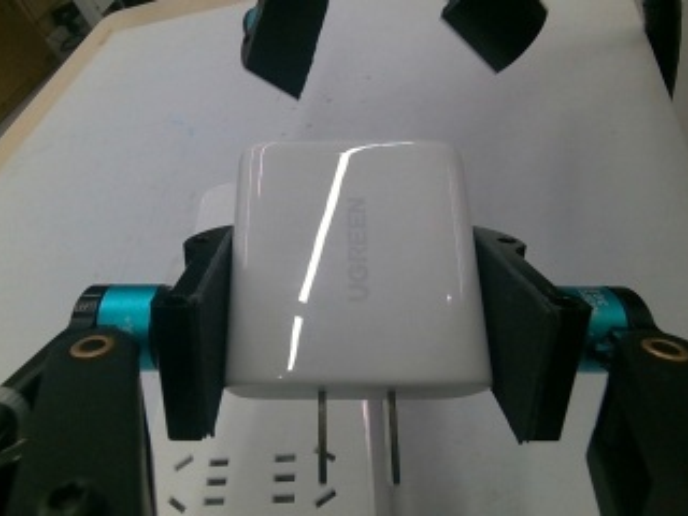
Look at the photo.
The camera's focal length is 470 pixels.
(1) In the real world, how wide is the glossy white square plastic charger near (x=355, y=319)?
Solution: About 4.8 cm.
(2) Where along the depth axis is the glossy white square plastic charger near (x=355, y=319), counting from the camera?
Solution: About 8.9 cm.
